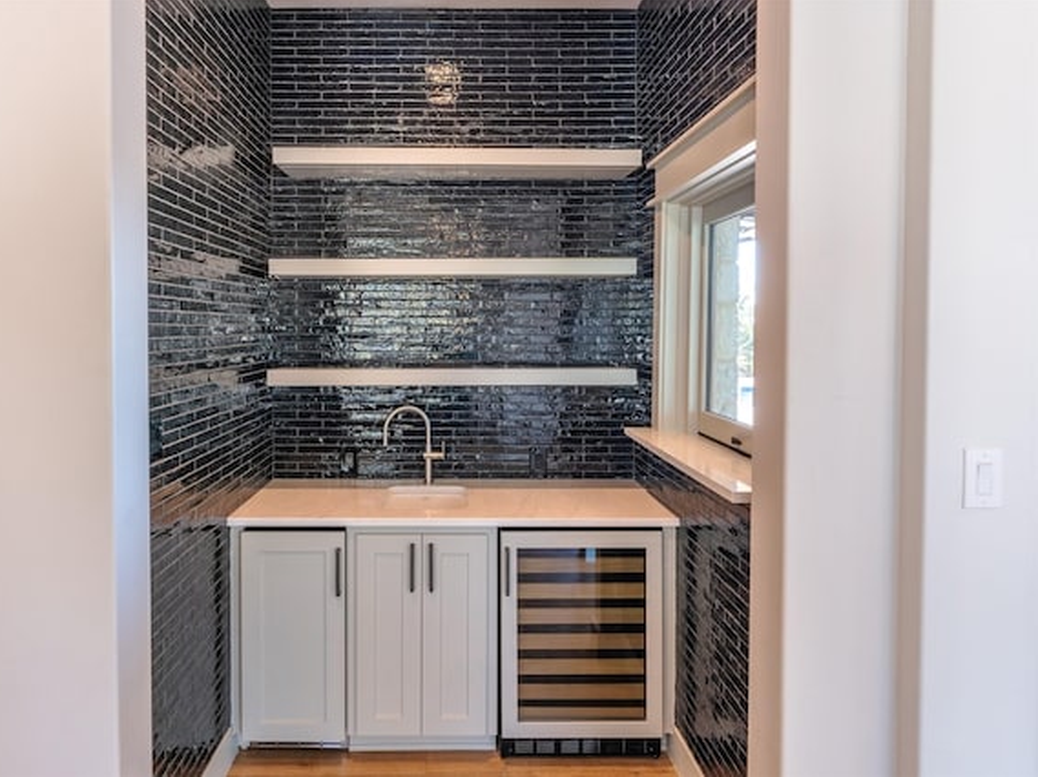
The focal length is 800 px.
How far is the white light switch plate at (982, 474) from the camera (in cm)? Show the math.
Endpoints: (983, 447), (982, 508)
Physical size: about 11.1 cm
Size in the image = sqrt((983 - 982)^2 + (508 - 447)^2) = 61 px
Distance from the camera = focal length * physical size / size in the image = 800 * 11.1 / 61 = 145.6 cm
